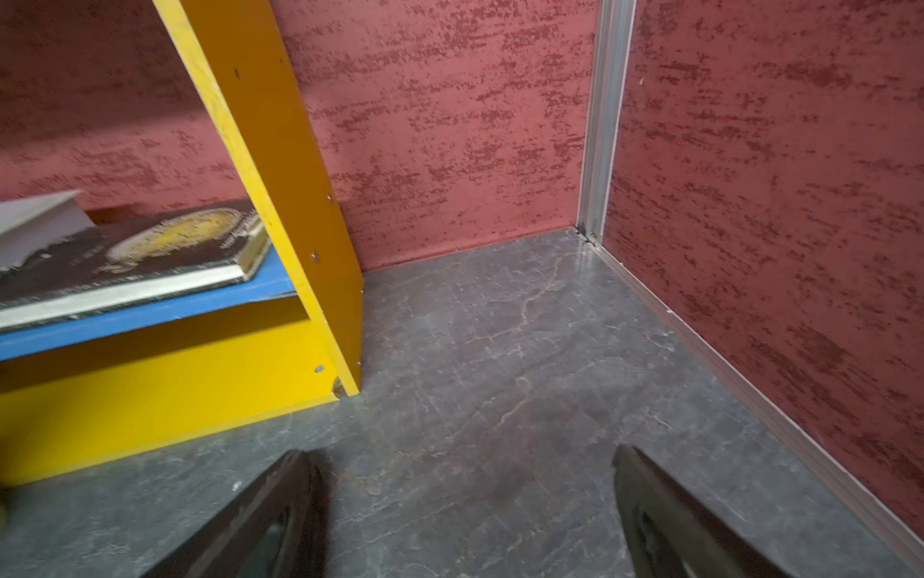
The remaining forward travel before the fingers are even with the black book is 17.4 centimeters.
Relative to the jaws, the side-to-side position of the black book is 24.8 centimeters left.
